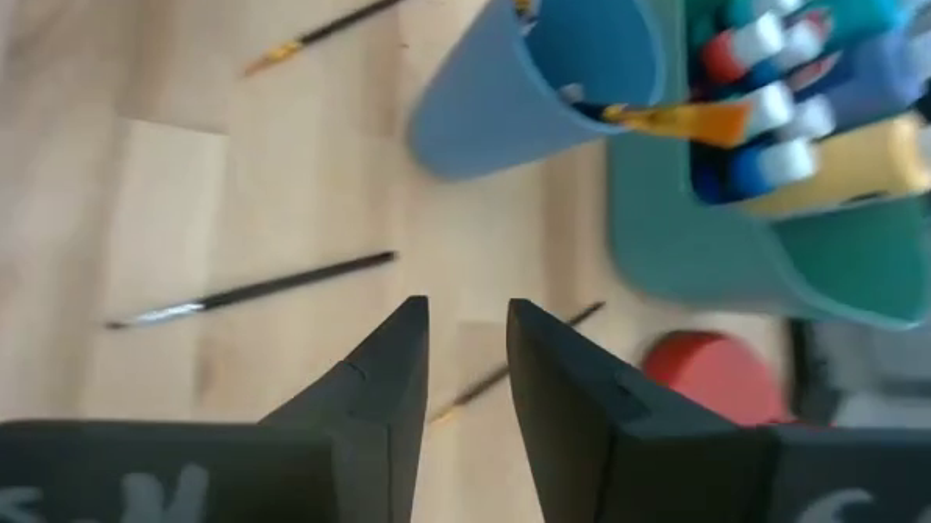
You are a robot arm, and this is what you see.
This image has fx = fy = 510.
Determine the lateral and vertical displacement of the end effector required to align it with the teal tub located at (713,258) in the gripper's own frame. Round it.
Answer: Move 15 cm to the right and 5 cm down.
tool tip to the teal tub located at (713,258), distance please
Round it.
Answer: Looks like 24 cm.
